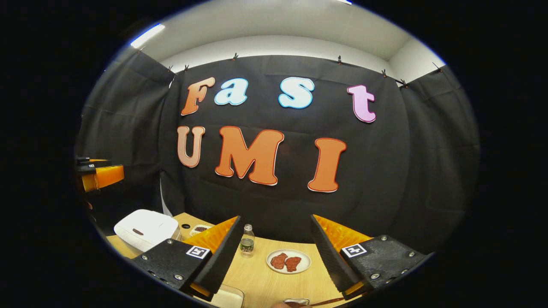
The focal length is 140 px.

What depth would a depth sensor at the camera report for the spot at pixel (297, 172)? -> 676 mm
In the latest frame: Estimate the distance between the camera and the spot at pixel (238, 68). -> 699 mm
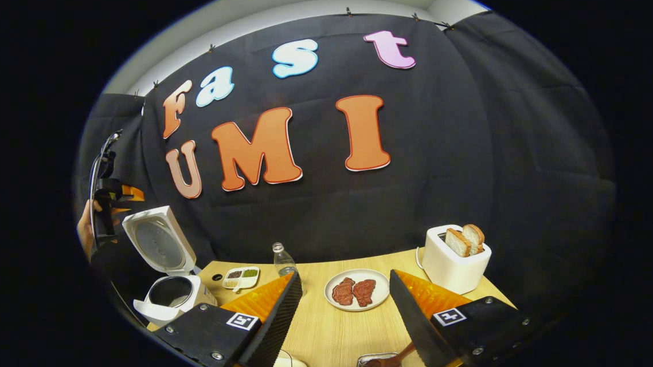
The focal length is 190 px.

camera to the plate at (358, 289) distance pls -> 464 mm
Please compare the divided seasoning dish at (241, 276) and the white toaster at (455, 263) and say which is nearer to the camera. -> the white toaster
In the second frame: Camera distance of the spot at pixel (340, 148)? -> 634 mm
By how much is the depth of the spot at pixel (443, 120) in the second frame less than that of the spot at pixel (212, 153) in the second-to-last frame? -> 174 mm
